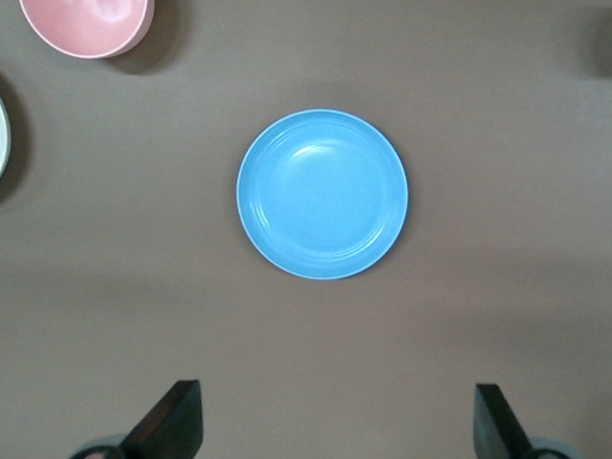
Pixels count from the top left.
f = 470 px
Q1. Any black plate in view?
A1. no

